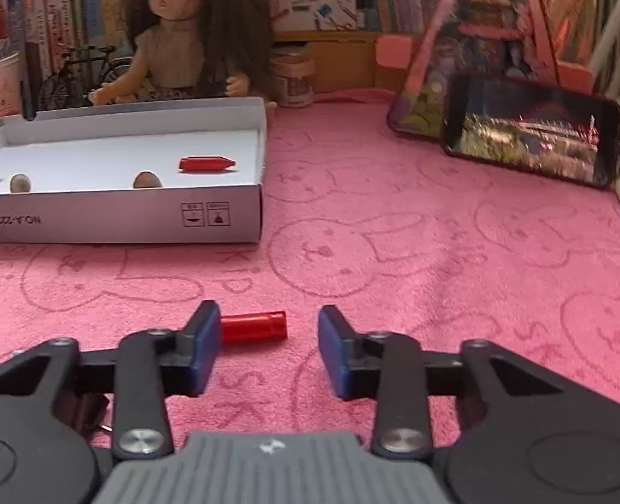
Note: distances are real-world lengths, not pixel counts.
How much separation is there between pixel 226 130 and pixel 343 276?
0.873 ft

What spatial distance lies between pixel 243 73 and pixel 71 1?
0.299 metres

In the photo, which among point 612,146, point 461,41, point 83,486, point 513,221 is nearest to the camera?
point 83,486

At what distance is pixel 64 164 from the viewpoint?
0.361m

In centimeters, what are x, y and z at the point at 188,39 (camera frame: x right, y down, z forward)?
(-13.6, -23.8, 45.2)

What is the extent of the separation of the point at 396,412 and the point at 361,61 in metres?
0.569

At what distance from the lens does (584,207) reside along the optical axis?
0.995 ft

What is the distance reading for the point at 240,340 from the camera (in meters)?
0.186

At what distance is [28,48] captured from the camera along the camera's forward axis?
19.81 inches

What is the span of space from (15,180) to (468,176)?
361 mm

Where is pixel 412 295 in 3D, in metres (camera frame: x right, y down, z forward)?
(0.050, 0.022, 0.215)

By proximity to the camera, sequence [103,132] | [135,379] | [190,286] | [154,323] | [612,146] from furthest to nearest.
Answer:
[103,132], [612,146], [190,286], [154,323], [135,379]

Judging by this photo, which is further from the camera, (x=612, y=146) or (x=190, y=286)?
(x=612, y=146)

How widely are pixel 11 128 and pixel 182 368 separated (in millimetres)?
469

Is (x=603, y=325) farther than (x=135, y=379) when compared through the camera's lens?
Yes

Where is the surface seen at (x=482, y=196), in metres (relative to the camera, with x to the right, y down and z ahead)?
(0.130, -0.040, 0.318)

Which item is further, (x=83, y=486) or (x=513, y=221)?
(x=513, y=221)

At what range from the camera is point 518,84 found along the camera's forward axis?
1.152 feet

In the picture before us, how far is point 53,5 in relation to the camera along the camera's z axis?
1.599 ft

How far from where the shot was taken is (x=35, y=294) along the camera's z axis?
201 millimetres

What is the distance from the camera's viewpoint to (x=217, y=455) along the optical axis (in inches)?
2.20

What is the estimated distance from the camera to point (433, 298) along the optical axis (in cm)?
21.1

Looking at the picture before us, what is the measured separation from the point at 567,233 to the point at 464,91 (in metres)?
0.173
